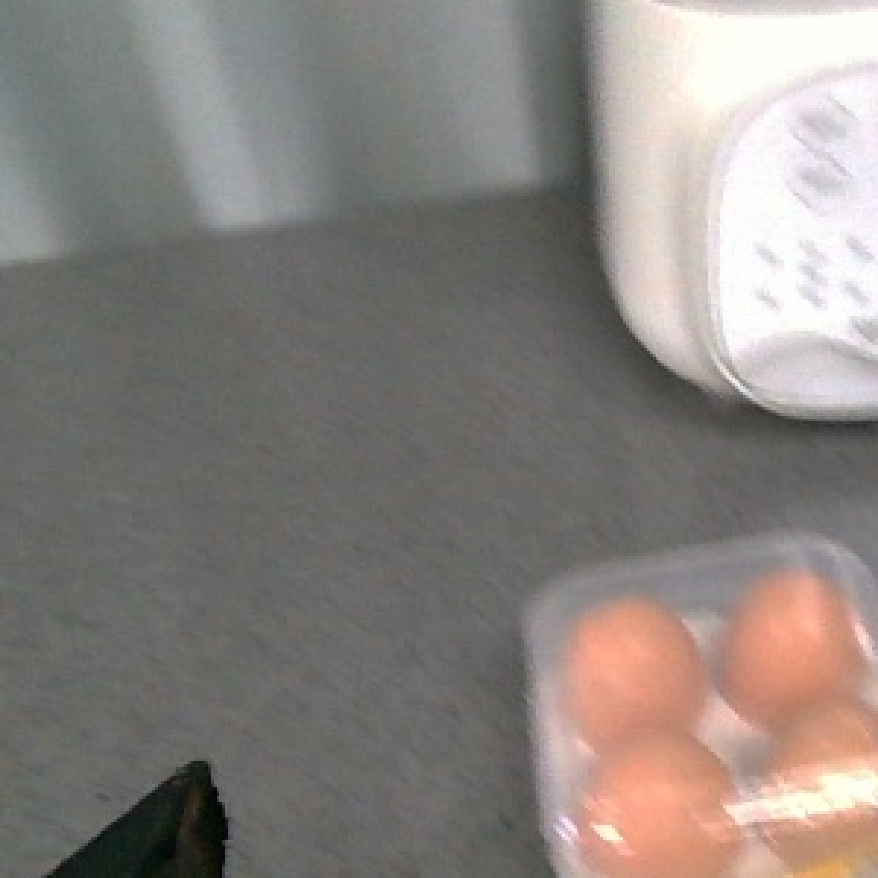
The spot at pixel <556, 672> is 5.7 cm above the table.
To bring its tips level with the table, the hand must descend 20.7 cm.
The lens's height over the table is 29.1 cm.
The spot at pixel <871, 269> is 8.6 cm above the table.
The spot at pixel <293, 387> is 0.0 cm above the table.
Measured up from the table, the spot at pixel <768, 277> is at 8.7 cm.
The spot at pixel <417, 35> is 9.9 cm above the table.
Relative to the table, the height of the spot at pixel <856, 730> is 6.0 cm.
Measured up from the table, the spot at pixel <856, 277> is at 8.4 cm.
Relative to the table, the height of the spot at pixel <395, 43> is 9.6 cm.
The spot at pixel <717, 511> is 0.0 cm above the table.
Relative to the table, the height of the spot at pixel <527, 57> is 8.0 cm.
